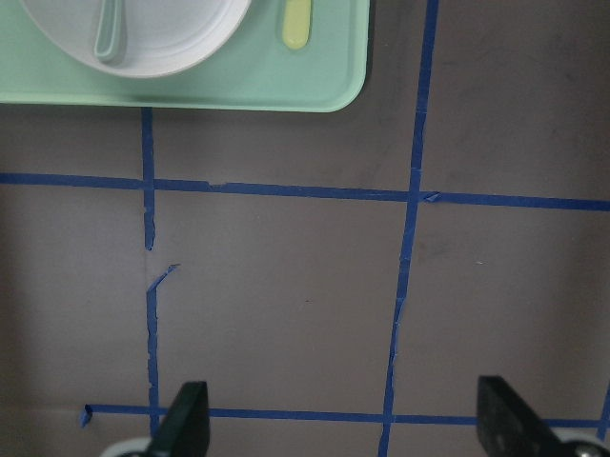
How far ahead, along the approach direction, is the plate at 168,37 from the gripper fingers? Give it in centimetres.
22.5 cm
How far ahead, along the approach direction, is the tray at 254,73 from the gripper fingers? Give it in centimetres.
23.8 cm
Looking at the wrist camera feed, what's the up/down separation between the plate at 168,37 and the gripper's pointing line? Give it in centimetres.
19.5 cm up
what sideways move puts the gripper in line with the plate at 168,37? Give it in centimetres.
12.9 cm to the left
Determine the left-right offset of the tray at 254,73 from the fingertips. Give it in centimetres.
5.9 cm to the left
